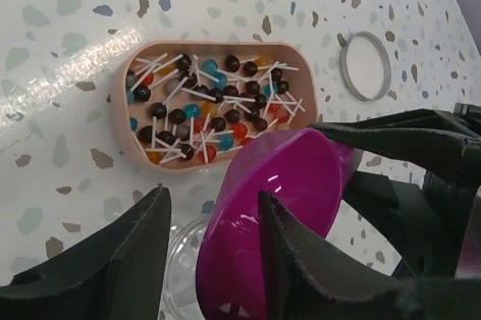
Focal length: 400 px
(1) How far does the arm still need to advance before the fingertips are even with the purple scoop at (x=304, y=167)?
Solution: ~1.5 inches
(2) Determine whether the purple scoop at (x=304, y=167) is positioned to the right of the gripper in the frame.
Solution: yep
